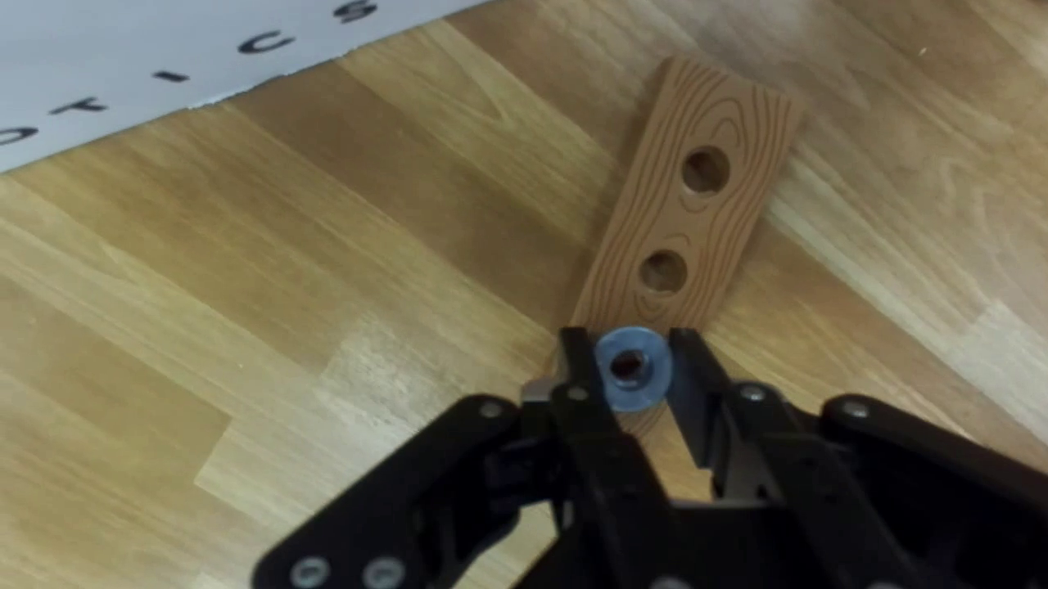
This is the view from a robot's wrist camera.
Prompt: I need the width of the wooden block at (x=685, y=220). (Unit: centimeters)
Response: Something like 4.0 cm.

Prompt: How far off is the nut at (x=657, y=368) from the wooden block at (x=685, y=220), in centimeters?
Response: Around 4.3 cm, point to point.

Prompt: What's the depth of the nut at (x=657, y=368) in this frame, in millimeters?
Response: Its depth is about 171 mm.

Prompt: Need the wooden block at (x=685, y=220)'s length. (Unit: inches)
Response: 2.9 in.

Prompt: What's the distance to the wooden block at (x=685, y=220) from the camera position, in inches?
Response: 6.8 in, roughly.

